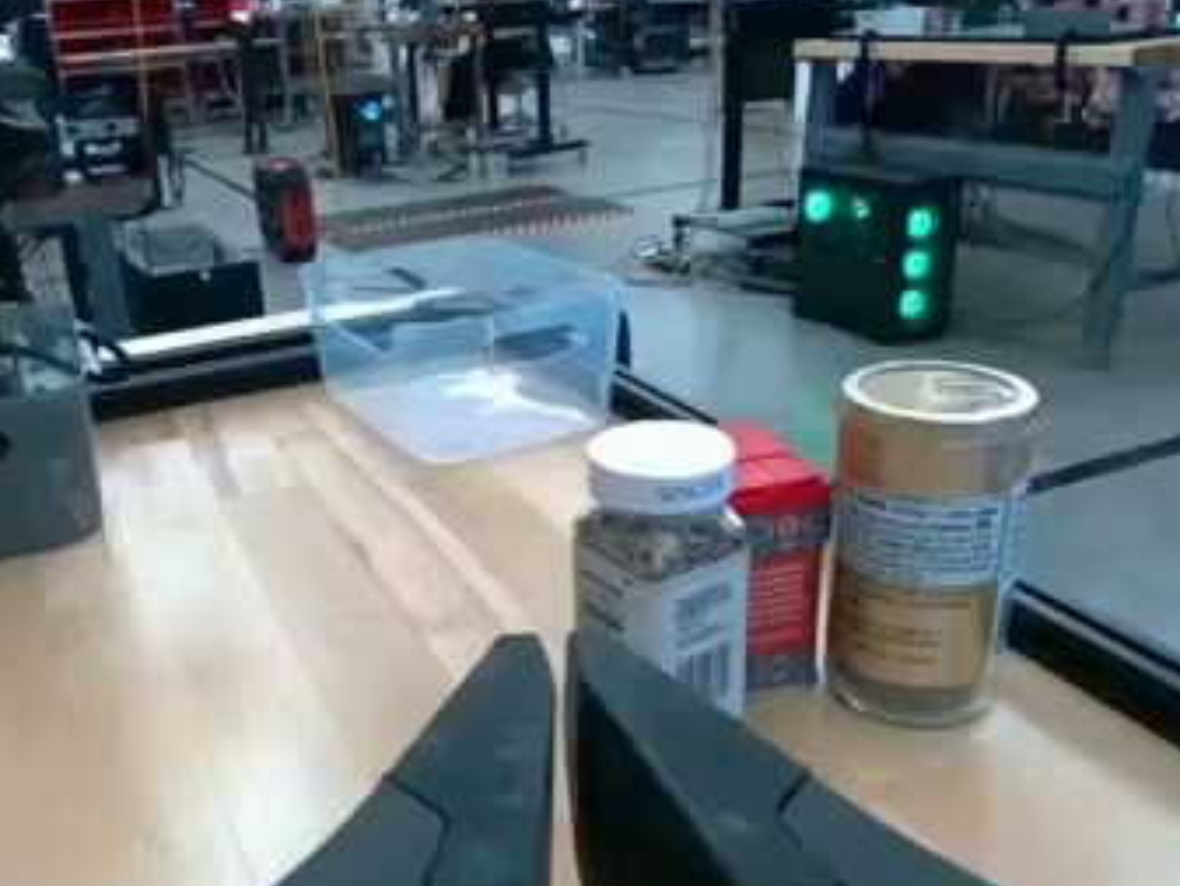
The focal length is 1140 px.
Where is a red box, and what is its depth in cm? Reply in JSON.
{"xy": [782, 499], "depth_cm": 37.2}
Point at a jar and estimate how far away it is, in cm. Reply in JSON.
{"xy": [660, 537], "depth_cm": 32.8}
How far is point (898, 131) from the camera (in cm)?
365.9
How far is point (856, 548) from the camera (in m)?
0.37
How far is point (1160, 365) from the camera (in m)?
3.17
